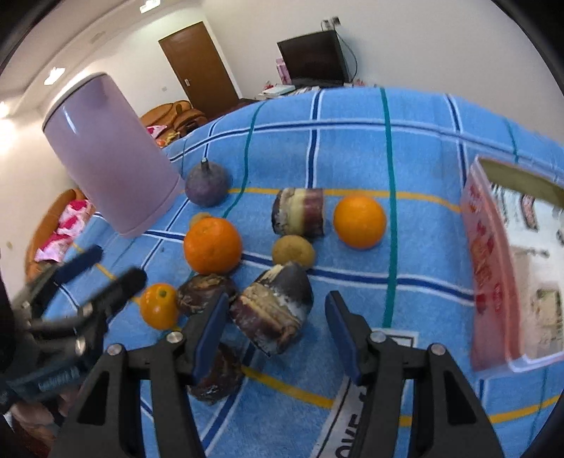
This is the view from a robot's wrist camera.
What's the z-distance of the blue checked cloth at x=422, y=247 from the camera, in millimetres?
Maybe 125 millimetres.
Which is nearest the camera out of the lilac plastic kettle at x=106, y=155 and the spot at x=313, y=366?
the spot at x=313, y=366
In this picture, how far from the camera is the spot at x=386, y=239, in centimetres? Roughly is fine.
The spot at x=386, y=239 sits about 14 centimetres away.
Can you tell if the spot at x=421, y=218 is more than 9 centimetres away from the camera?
yes
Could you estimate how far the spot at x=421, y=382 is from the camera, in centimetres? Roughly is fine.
About 5 centimetres from the camera.
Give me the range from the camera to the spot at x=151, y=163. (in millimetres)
241 millimetres or so.
